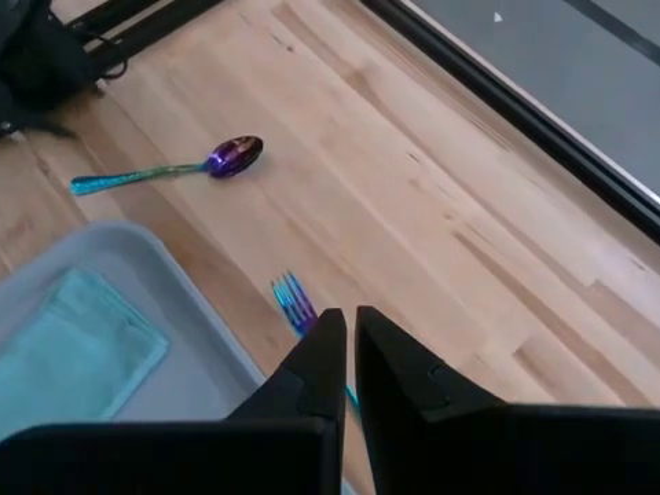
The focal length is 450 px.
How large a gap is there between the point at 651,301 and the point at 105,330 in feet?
1.619

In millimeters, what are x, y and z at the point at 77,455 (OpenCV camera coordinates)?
(-19, 16, 33)

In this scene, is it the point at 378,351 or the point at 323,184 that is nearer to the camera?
the point at 378,351

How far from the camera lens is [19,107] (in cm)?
45.3

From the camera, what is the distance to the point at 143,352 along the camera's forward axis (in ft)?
1.254

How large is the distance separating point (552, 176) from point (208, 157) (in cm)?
35.3

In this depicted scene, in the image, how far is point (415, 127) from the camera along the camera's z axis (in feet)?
1.581

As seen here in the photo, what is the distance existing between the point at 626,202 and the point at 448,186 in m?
0.166

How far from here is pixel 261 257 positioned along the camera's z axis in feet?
1.397

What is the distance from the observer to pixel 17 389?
0.369 metres

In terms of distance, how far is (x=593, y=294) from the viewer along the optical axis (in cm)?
41.9

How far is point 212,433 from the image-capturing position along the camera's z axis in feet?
0.109

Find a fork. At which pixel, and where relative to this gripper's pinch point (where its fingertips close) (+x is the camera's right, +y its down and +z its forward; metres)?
[294, 299], offset (-0.037, 0.029, 0.302)

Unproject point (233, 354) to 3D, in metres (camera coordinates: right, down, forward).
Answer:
(-0.083, 0.091, 0.376)

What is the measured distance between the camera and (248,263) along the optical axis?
1.388 ft

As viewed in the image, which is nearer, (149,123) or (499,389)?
(499,389)

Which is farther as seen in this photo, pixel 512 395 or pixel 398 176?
pixel 398 176

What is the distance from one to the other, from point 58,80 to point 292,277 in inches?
13.11
